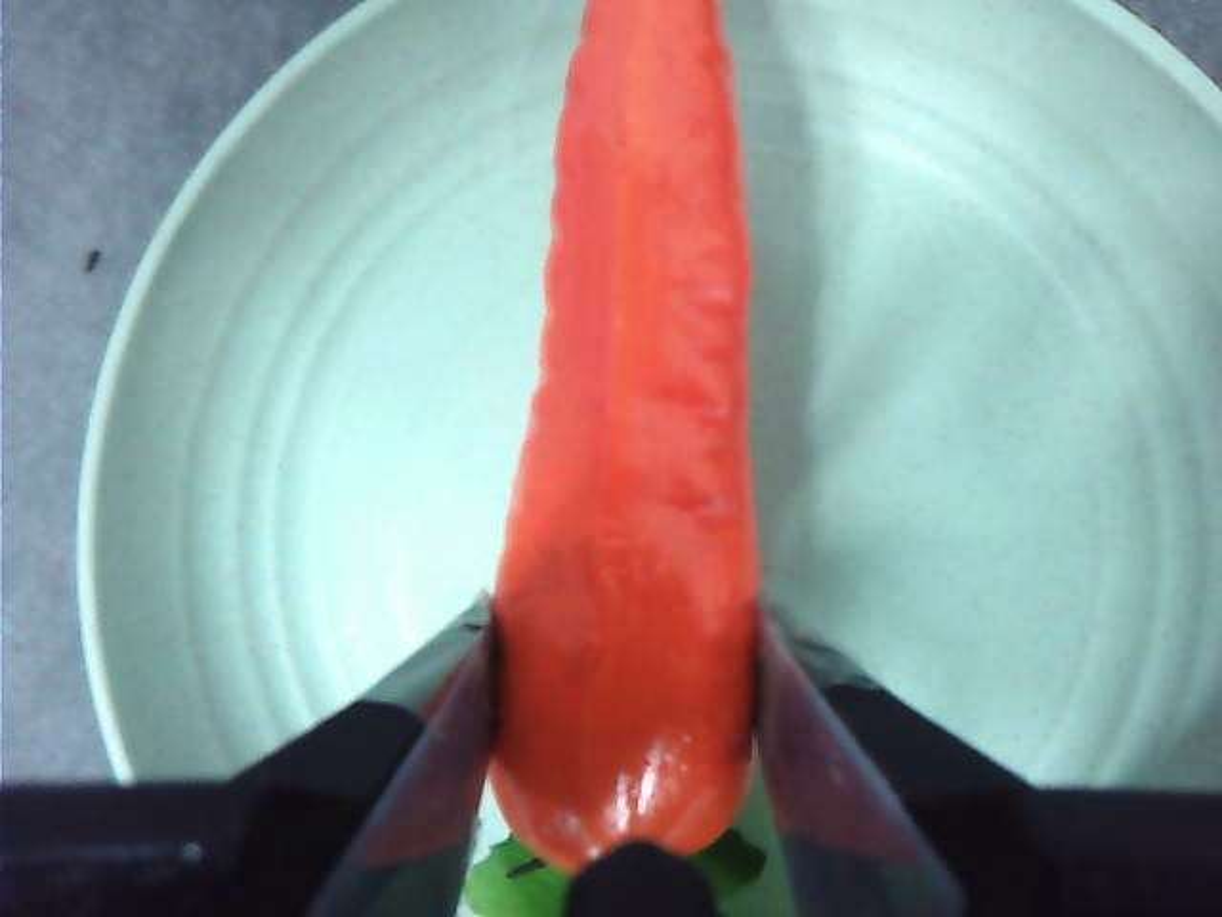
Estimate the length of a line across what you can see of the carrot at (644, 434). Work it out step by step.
Real size ≈ 3.1 cm
Opposite edges: (529, 432), (747, 436)
Apparent size = √((747 − 529)² + (436 − 432)²) = 218 px
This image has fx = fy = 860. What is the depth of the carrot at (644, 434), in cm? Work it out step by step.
Depth = focal length × real size ÷ apparent size = 860 × 3.1 ÷ 218 = 12.2 cm
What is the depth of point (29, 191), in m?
0.178
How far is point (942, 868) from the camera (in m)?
0.072
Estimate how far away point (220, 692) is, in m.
0.157
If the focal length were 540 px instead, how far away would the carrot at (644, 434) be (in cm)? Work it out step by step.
Depth = focal length × real size ÷ apparent size = 540 × 3.1 ÷ 218 = 7.7 cm
